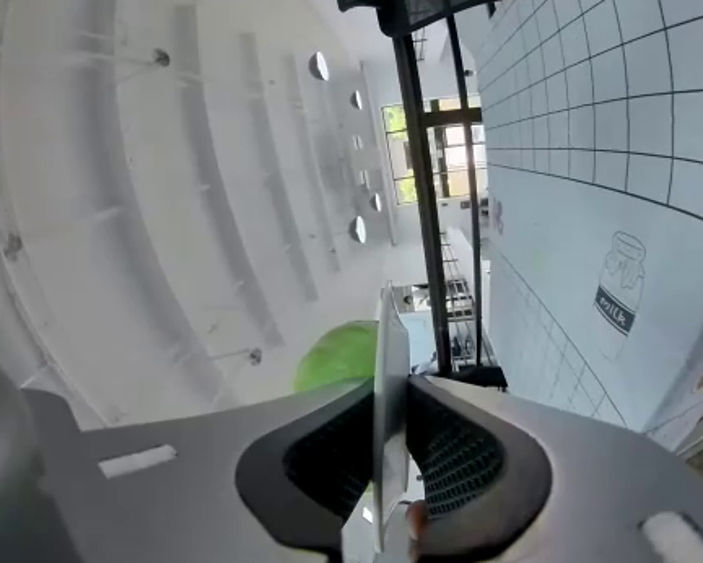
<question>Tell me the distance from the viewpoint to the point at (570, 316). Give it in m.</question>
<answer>About 0.353 m from the camera.</answer>
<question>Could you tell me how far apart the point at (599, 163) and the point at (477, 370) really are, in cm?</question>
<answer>Just about 112.7 cm.</answer>
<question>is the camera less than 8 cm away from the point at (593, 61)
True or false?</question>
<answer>False</answer>
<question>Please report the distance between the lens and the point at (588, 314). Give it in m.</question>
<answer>Looks like 0.294 m.</answer>
